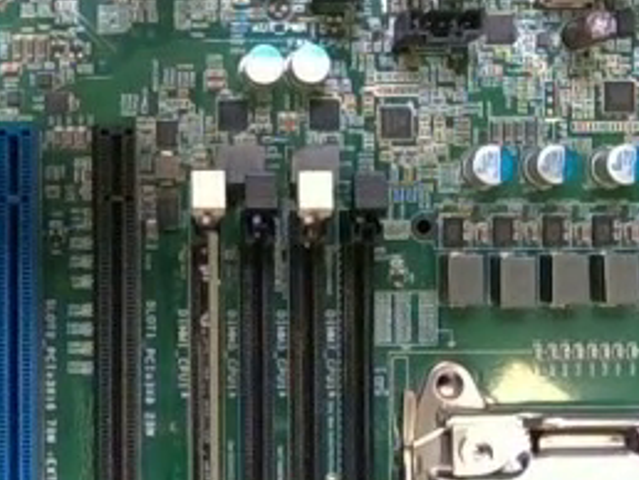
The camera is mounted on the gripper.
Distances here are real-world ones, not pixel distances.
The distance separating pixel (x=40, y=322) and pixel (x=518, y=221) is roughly 101 mm.
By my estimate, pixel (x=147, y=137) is 200 mm from the camera.
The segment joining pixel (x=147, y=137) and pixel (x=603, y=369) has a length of 106 mm.
